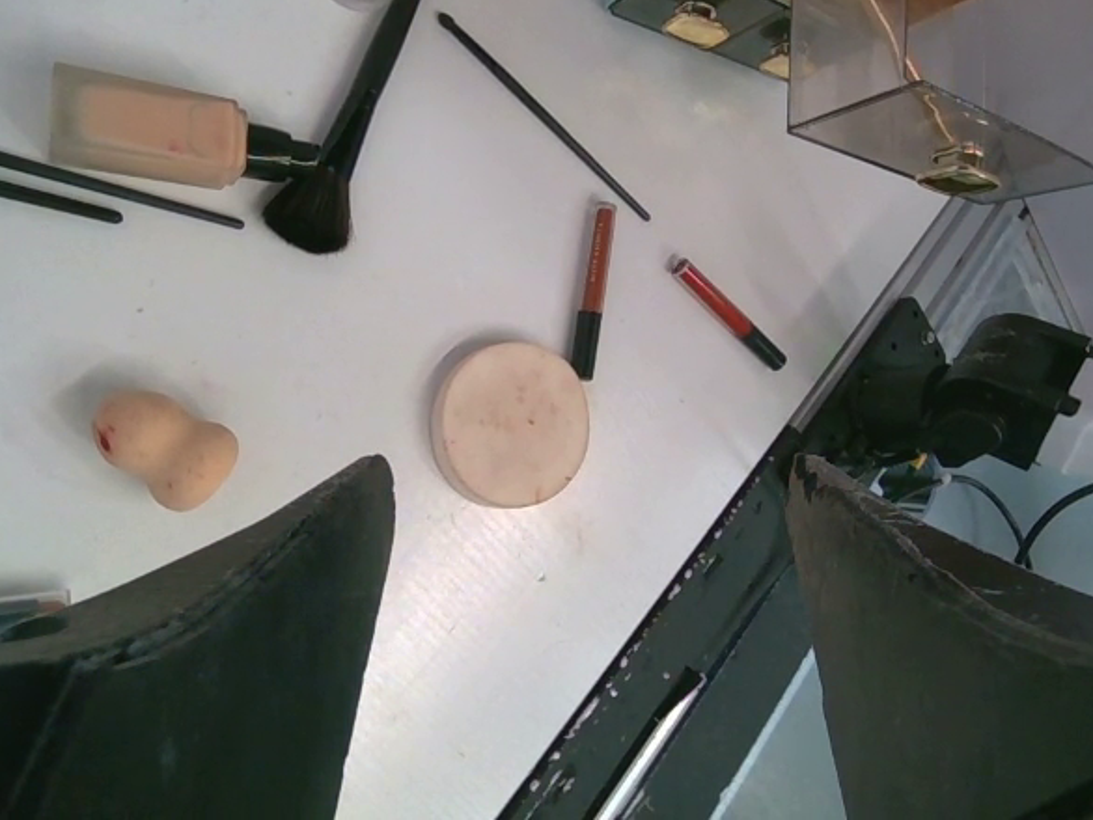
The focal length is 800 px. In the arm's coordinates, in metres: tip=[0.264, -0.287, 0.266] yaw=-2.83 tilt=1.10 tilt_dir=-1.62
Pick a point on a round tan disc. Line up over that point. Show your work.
Round tan disc: at (513, 401)
Spot straight below the gripper: (274, 465)
Error right in the picture: about 0.115 m
Error up in the picture: about 0.032 m
Picture right, in the arm's axes = (cos(yaw), sin(yaw)) = (cos(-2.83), sin(-2.83)) = (-0.952, -0.307)
Picture up, in the arm's axes = (-sin(yaw), cos(yaw)) = (0.307, -0.952)
Move = error right * picture right + error up * picture up = 0.115 * (-0.952, -0.307) + 0.032 * (0.307, -0.952) = (-0.100, -0.066) m
New position = tip + move = (0.264, -0.287) + (-0.100, -0.066) = (0.164, -0.353) m
Length of the move = sqrt((-0.100)^2 + (-0.066)^2) = 0.120 m
Lined up before the move (within 0.02 m)? 0.120 >= 0.02, so no
